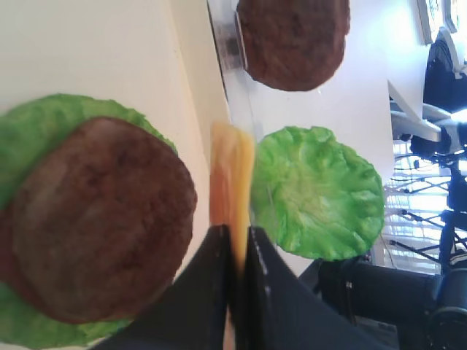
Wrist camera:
For a two-finger grasp, how wide is the patty seen at <99, 218>? Answer in a sentence.
Width-wise, the patty seen at <99, 218> comes in at 8 cm.
Work out how far the patty seen at <99, 218> is from the camera's viewpoint. Answer in a sentence.
The patty seen at <99, 218> lies at roughly 15 cm from the camera.
